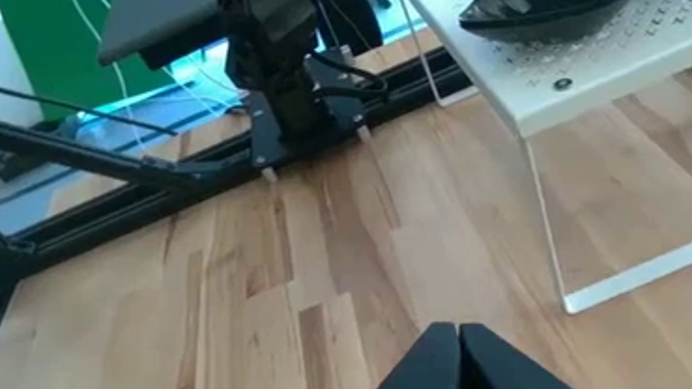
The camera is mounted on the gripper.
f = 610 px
**What's the depth of the point at column 247, row 270 in this frame?**
54.3 centimeters

**What's the depth of the point at column 618, row 167 in this frame?**
45.7 centimeters

**What's the depth of the point at column 683, row 303 in this frame?**
34.5 centimeters

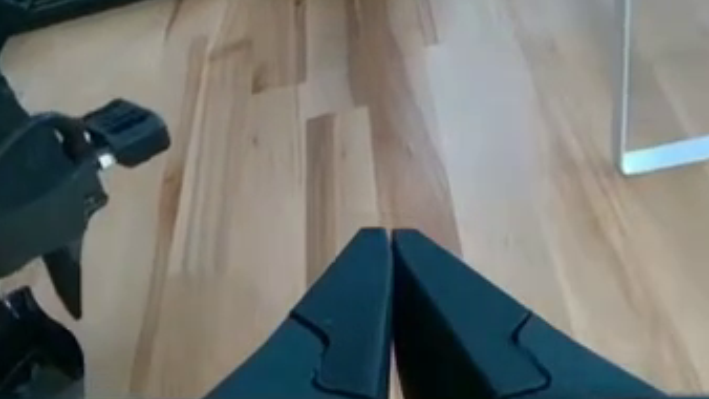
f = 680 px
**What's the depth of the point at column 204, row 271 in this frame?**
40.8 centimeters

**What's the depth of the point at column 366, row 166 in this frame?**
42.9 centimeters

**What's the depth of the point at column 338, row 202 in this frame?**
41.5 centimeters

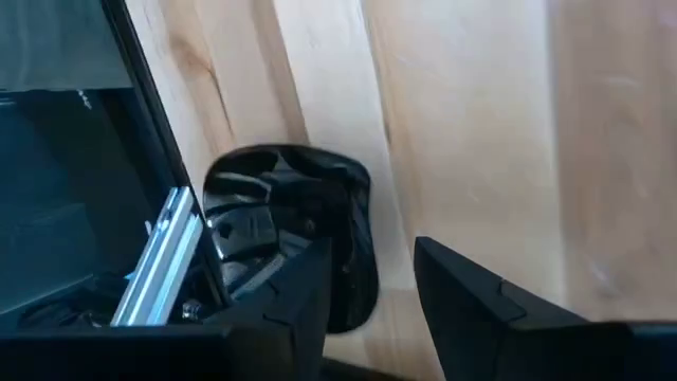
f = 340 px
**What's the depth of the point at column 422, row 96 in this frame?**
11.5 centimeters

**What's the depth of the point at column 561, row 257 in this frame?**
11.0 centimeters

**What's the depth of the point at column 284, row 137 in this frame?**
15.4 centimeters

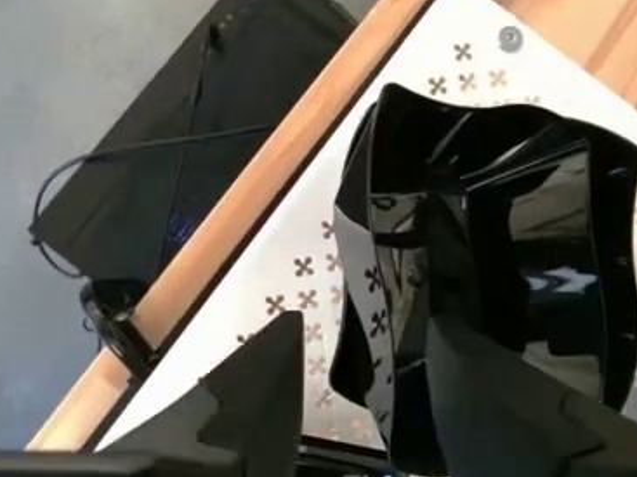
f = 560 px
**What's the depth of the point at column 311, row 313 in this frame?**
19.1 centimeters

**What's the depth of the point at column 561, row 462 in this frame?**
5.9 centimeters

**What's the depth of the point at column 608, row 292 in this frame?**
15.8 centimeters

